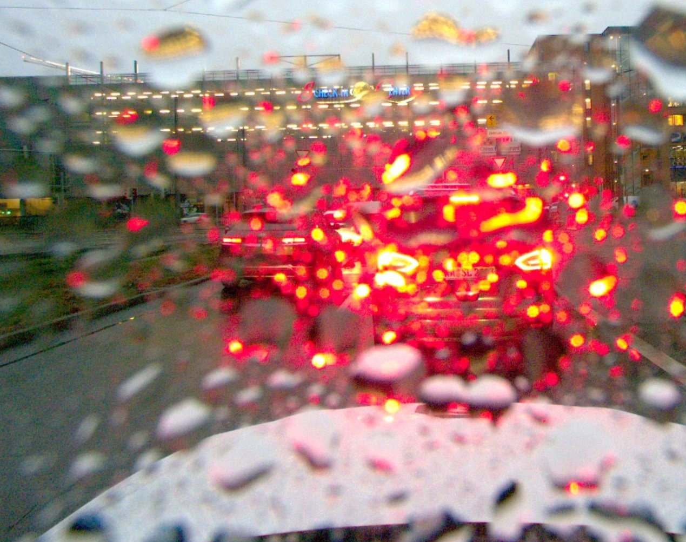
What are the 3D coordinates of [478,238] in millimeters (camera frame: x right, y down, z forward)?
(1263, -297, 4666)

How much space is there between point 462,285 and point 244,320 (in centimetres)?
634

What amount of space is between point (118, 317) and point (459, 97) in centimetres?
2138

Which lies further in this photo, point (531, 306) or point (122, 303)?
point (122, 303)

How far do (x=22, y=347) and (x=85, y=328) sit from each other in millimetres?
1058

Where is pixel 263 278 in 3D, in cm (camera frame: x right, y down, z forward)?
(-136, 8, 1047)

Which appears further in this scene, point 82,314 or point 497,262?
point 82,314

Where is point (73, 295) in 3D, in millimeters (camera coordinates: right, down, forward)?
(-4267, 306, 9899)

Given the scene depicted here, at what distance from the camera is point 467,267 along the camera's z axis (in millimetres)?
4742

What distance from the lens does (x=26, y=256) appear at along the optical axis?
2150 cm

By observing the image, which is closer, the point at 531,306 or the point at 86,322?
the point at 531,306

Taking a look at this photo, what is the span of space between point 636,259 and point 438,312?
877 cm

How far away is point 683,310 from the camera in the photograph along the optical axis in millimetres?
6908

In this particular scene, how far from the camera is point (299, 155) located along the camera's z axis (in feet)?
86.4

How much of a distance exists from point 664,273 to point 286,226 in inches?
291

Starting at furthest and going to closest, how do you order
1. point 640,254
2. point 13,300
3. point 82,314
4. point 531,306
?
1. point 640,254
2. point 13,300
3. point 82,314
4. point 531,306

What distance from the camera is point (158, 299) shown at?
9.95 metres

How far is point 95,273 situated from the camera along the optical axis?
45.6ft

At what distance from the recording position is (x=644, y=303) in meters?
7.37

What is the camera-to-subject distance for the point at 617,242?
15.3 meters

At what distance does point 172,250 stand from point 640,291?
17067 millimetres

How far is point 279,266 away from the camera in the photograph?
10.5 meters

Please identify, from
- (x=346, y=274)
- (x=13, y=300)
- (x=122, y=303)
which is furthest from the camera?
(x=346, y=274)
